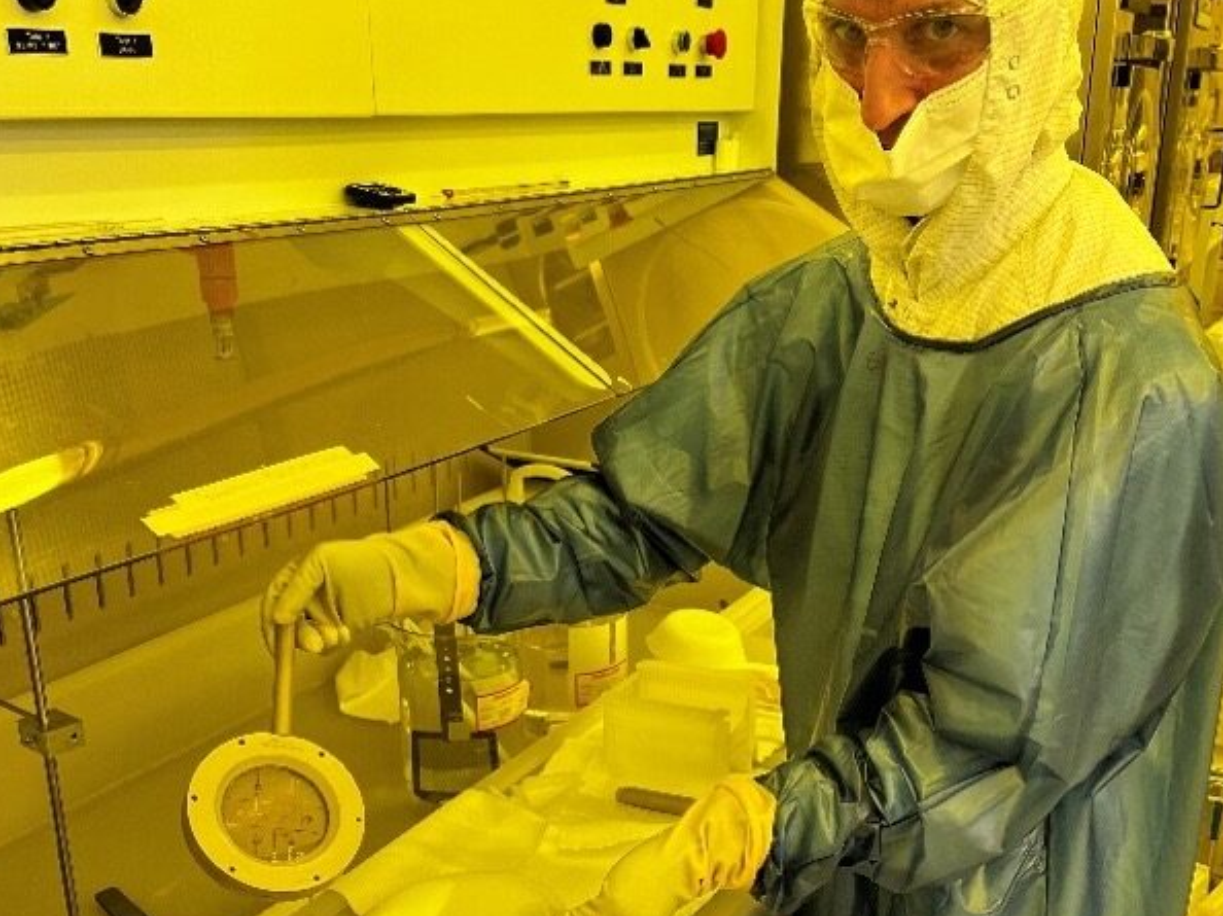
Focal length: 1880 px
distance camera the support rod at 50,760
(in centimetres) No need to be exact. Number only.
173
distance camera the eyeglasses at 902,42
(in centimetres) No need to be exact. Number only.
157
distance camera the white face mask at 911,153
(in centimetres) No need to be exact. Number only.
158
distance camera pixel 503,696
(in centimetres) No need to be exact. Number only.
218
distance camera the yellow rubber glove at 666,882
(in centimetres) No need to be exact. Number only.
157
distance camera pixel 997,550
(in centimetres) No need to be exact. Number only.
154
